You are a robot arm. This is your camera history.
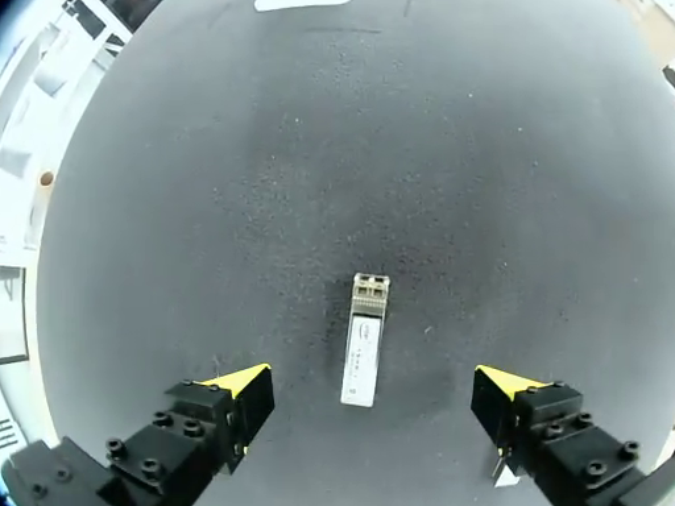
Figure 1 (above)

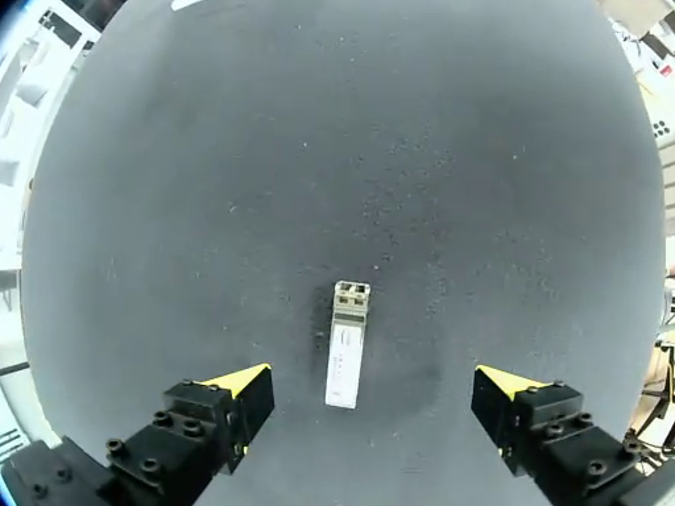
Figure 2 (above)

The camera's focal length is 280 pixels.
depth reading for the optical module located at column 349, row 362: 0.108 m.
